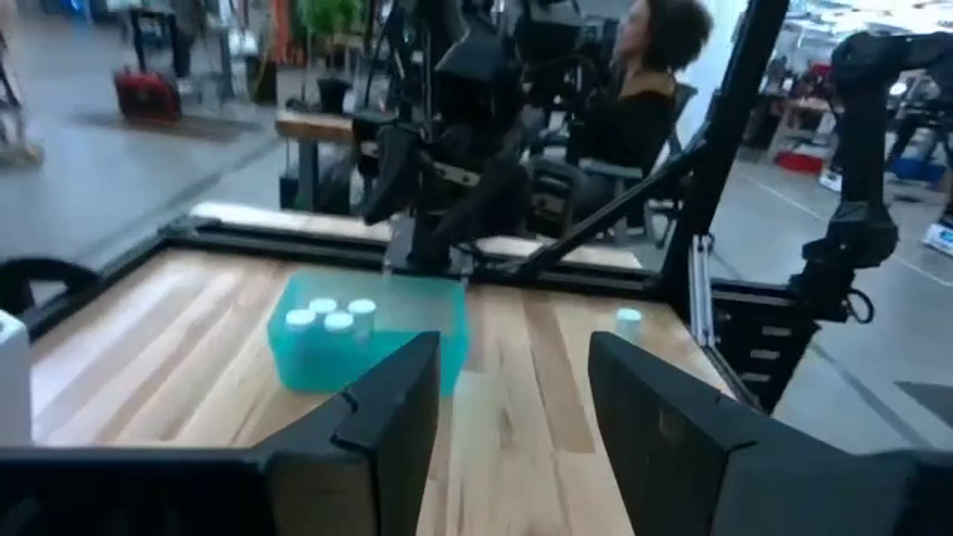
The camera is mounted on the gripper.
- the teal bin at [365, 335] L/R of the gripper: left
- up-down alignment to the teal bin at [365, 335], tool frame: down 155 mm
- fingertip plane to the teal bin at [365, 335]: 308 mm
